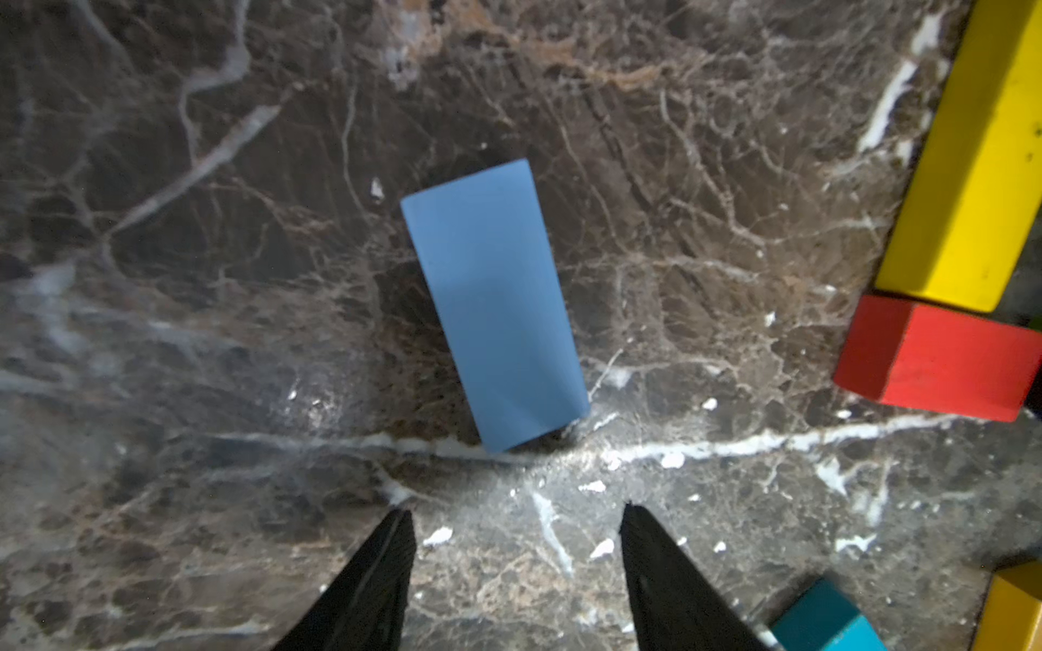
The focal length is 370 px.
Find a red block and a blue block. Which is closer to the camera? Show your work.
Red block: pixel (931, 358), depth ≈ 10.9 cm
Blue block: pixel (475, 220), depth ≈ 8.0 cm
Depths: 8.0 < 10.9
Answer: blue block
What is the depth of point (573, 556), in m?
0.120
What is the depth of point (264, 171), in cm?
8.3
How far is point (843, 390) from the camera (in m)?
0.126
